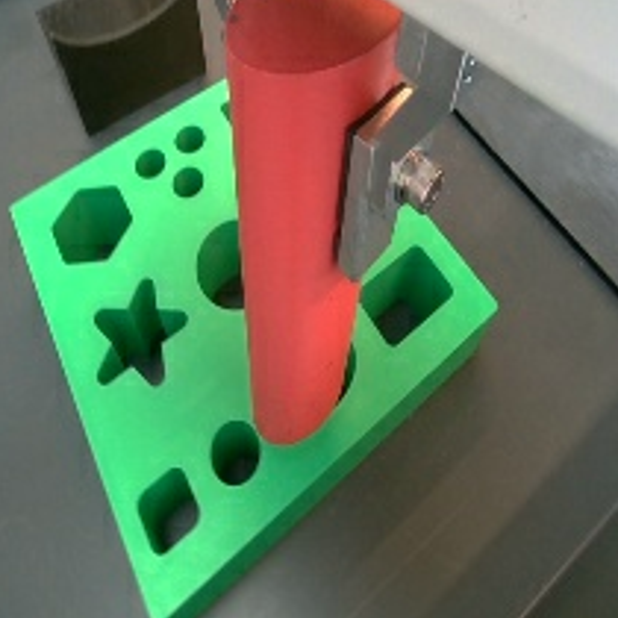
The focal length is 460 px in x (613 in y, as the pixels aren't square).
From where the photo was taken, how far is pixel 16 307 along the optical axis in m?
0.326

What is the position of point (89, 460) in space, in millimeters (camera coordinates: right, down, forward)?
(-140, 72, 286)

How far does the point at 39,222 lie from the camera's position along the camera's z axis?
11.61 inches

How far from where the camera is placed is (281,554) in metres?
0.269

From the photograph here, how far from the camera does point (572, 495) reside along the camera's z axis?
0.289 meters

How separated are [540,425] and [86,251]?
1.074 feet

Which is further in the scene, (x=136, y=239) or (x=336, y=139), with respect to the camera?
(x=136, y=239)

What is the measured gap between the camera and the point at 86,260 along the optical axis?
0.335 meters

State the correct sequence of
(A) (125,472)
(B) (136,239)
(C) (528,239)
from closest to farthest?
(A) (125,472), (B) (136,239), (C) (528,239)

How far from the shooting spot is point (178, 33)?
0.391m

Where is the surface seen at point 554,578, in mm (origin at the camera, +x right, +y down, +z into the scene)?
(139, 115, 271)

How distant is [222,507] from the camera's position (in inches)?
9.08

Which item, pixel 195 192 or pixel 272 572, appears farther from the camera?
pixel 195 192

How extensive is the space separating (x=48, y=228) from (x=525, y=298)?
335 mm

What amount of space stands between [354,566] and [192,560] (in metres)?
0.097

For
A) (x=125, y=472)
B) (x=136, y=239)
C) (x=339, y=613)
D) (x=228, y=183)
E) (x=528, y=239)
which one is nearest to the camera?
(x=125, y=472)

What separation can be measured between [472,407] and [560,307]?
0.095 metres

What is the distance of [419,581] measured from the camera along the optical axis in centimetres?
26.7

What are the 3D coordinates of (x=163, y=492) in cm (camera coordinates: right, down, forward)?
(-7.9, 7.5, 24.7)

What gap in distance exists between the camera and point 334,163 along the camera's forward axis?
0.134 m

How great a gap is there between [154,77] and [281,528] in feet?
1.026

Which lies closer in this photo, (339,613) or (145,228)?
(339,613)

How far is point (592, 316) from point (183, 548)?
300 mm
